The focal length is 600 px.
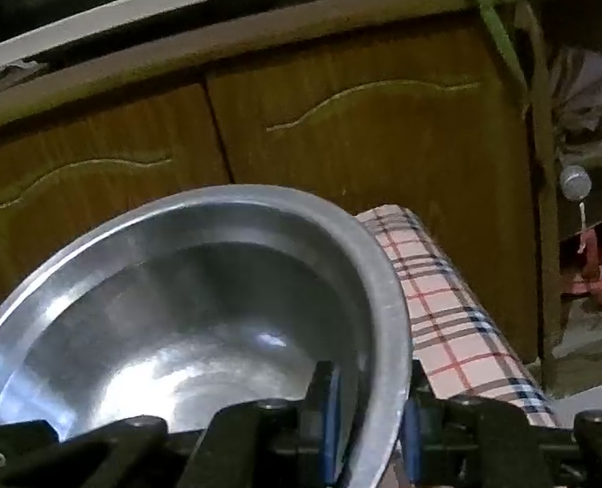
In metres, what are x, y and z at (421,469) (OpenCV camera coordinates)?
(0.020, 0.038, 0.094)

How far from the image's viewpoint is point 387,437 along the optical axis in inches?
4.41

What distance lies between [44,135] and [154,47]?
0.564 feet

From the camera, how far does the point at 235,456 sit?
7.9 cm

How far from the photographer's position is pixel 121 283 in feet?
0.687

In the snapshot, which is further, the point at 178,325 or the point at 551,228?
the point at 551,228

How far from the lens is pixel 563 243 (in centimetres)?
95.0

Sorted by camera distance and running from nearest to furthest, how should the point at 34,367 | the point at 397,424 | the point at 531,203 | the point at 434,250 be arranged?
the point at 397,424
the point at 34,367
the point at 434,250
the point at 531,203

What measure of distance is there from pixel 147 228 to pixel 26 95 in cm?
56.0

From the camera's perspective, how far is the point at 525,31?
67.5 centimetres

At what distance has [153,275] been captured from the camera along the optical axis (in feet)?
0.686

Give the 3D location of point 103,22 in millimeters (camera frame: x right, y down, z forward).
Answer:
(-256, -278, 698)

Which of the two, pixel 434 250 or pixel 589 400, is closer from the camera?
pixel 434 250

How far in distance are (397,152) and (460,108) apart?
9.5 cm

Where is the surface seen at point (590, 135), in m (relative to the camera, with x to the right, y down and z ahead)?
(0.460, -0.175, 0.870)

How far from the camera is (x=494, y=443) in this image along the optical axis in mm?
81

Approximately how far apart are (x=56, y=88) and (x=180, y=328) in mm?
553

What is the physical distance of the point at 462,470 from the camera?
3.60 inches

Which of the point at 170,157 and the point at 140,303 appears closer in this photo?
the point at 140,303

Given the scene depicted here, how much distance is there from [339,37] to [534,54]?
250mm

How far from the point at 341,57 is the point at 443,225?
0.256m

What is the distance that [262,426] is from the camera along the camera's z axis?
9.3cm

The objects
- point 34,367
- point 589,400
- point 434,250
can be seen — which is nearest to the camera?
point 34,367
